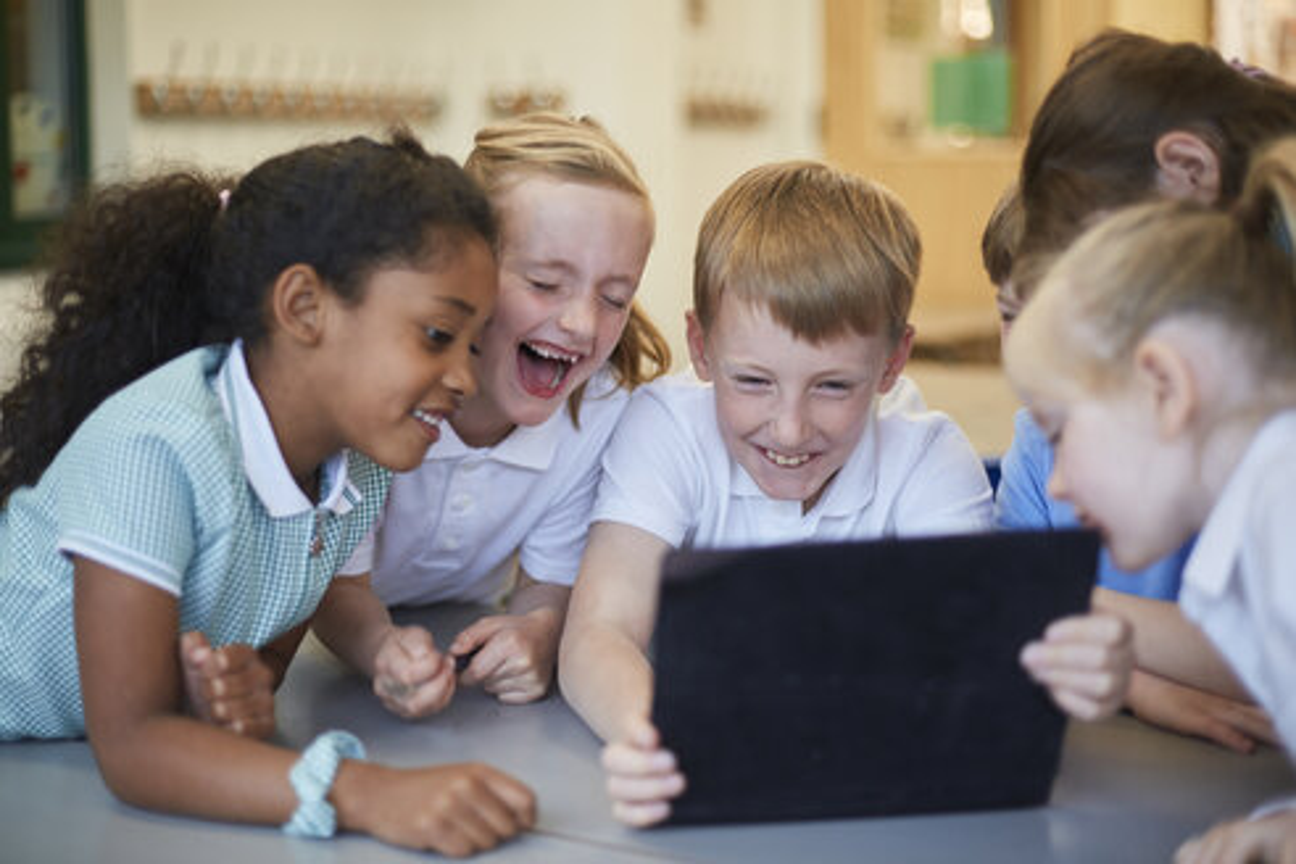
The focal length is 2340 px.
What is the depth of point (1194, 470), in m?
1.344
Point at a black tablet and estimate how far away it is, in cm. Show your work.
Pixel: (865, 673)
Endpoints: (654, 704), (1086, 604)
Size in pixels = sqrt((1086 - 654)^2 + (704 - 604)^2) = 443 px
Actual size ≈ 25.5 cm
Distance from the camera = focal length * actual size / size in pixels = 2340 * 25.5 / 443 = 134.7 cm
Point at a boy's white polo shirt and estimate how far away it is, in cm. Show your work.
Pixel: (730, 504)
Endpoints: (604, 467), (989, 488)
Size in pixels = sqrt((989 - 604)^2 + (488 - 467)^2) = 386 px
Actual size ≈ 28.8 cm
Distance from the camera = focal length * actual size / size in pixels = 2340 * 28.8 / 386 = 174.6 cm
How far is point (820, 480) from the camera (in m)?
1.733
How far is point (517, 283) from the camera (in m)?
1.792
